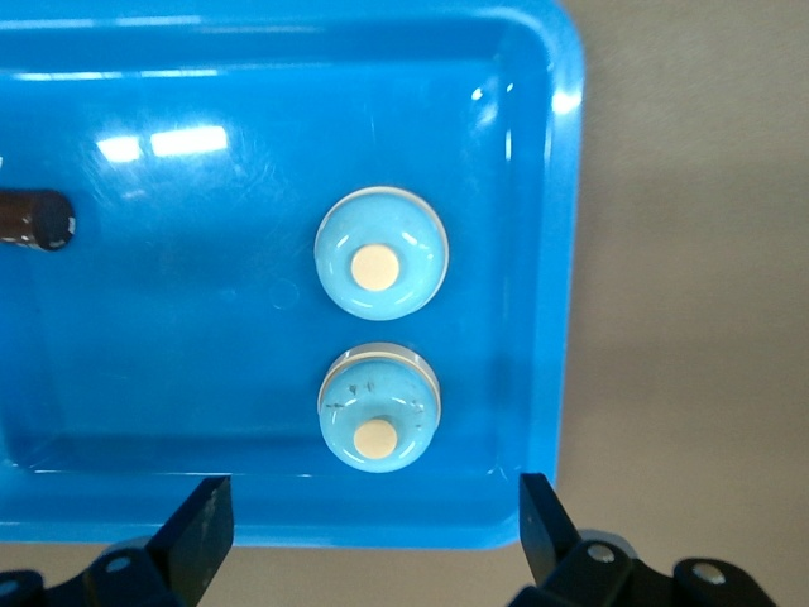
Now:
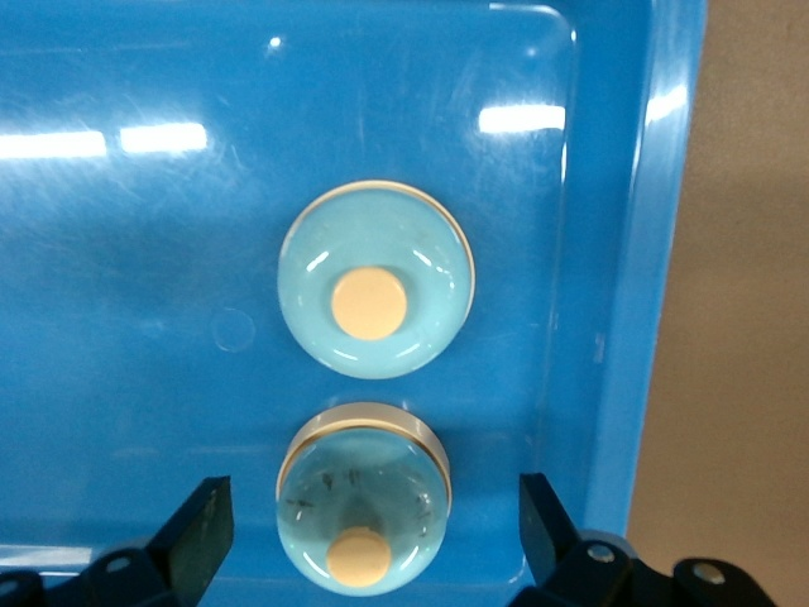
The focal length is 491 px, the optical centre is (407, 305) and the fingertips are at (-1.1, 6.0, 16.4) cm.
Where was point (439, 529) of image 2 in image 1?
[430, 423]
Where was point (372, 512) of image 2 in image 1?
[383, 410]
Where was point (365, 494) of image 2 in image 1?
[378, 398]
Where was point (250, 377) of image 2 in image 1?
[297, 327]
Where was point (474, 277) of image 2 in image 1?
[448, 250]
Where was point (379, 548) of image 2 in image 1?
[389, 432]
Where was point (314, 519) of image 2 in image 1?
[344, 415]
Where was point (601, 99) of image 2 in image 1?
[525, 122]
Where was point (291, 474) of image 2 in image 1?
[329, 388]
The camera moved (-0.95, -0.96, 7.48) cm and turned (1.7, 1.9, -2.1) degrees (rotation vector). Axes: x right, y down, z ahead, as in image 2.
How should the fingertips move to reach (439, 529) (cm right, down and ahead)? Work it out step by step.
Match in image 1: (430, 423)
Lens distortion: small
With the camera's turn undone = (430, 423) rotated by (-1.7, -1.9, 2.1) degrees = (409, 439)
Disparity in y = 439 - 529 = -90 px
Pixels from centre = 439 - 305 = 134 px
Depth = (focal length * move down - pixels from centre * move ahead) / disparity = (491 * (-0.96) - 134 * 7.48) / (-90) = (-471.36 - 1002.32) / (-90) = -1473.68 / (-90) = 16.4 cm
Right of the camera = (x - centre x) * depth / focal length = (439 - 407) * 16.4 / 491 = 1.1 cm
Down from the camera = (y - centre y) * depth / focal length = (529 - 305) * 16.4 / 491 = 7.5 cm
From the fingertips = (right, down, depth) - fingertips = (1.1, 7.5, 16.4) - (-1.1, 6.0, 16.4) = (2.2, 1.5, 0.0) cm
Between the fingers? maybe
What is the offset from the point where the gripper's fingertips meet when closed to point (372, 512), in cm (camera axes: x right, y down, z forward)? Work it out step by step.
Match in image 1: (383, 410)
Lens distortion: small
With the camera's turn undone = (383, 410) rotated by (-1.7, -1.9, 2.1) degrees = (362, 424)
Disparity in y = 424 - 512 = -88 px
Pixels from centre = 424 - 305 = 119 px
Depth = (focal length * move down - pixels from centre * move ahead) / disparity = (491 * (-0.96) - 119 * 7.48) / (-88) = (-471.36 - 890.12) / (-88) = -1361.48 / (-88) = 15.5 cm
Right of the camera = (x - centre x) * depth / focal length = (372 - 407) * 15.5 / 491 = -1.1 cm
Down from the camera = (y - centre y) * depth / focal length = (512 - 305) * 15.5 / 491 = 6.5 cm
From the fingertips = (right, down, depth) - fingertips = (-1.1, 6.5, 15.5) - (-1.1, 6.0, 16.4) = (0.0, 0.5, -0.9) cm
Between the fingers? yes
